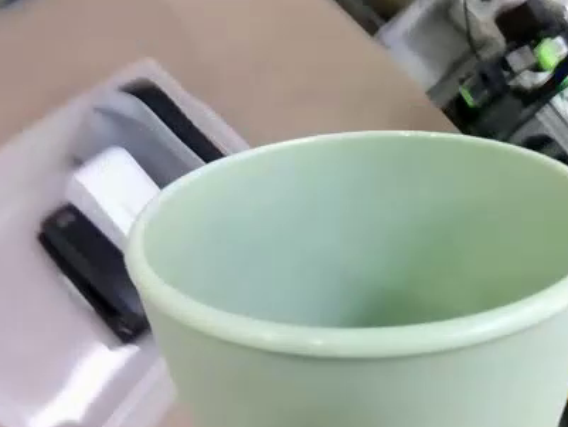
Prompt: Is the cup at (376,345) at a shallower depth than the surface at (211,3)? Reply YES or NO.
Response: YES.

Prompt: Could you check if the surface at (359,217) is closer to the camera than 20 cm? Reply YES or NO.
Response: YES.

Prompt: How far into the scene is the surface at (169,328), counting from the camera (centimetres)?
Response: About 6.7 cm.

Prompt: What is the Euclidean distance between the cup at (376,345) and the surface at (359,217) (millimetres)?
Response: About 71 mm.

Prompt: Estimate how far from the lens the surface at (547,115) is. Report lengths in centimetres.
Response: About 145.3 cm.

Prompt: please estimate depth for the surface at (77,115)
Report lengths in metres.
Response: About 0.394 m.

